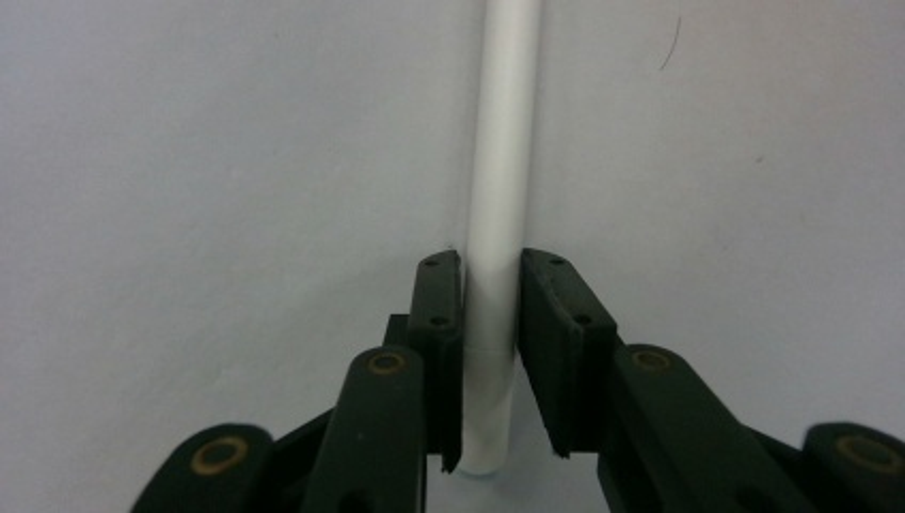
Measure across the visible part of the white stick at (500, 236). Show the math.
Actual span ≈ 1.1 cm
Edges: (467, 234), (521, 238)
Span in the image = √((521 − 467)² + (238 − 234)²) = 54 px
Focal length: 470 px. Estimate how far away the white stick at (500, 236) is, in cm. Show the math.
Depth = focal length × actual span / span in the image = 470 × 1.1 / 54 = 9.6 cm
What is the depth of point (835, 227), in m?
0.113
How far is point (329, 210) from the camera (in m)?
0.111
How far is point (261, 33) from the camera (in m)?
0.113
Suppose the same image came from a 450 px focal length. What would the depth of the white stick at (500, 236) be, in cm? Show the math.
Depth = focal length × actual span / span in the image = 450 × 1.1 / 54 = 9.2 cm
